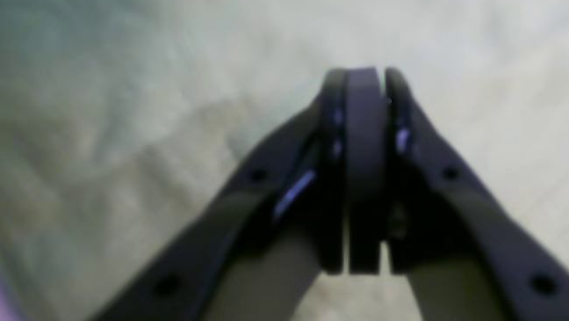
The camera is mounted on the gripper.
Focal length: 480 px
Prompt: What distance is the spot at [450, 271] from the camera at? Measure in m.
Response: 0.076

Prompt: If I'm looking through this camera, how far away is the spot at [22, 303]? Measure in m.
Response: 0.187

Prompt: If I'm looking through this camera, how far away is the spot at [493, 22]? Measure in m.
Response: 0.190

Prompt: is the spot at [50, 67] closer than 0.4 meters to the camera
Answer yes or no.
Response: yes

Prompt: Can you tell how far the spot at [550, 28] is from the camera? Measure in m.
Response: 0.192

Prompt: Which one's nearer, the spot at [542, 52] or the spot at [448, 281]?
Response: spot at [448, 281]

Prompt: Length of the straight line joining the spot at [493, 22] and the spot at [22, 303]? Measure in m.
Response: 0.210

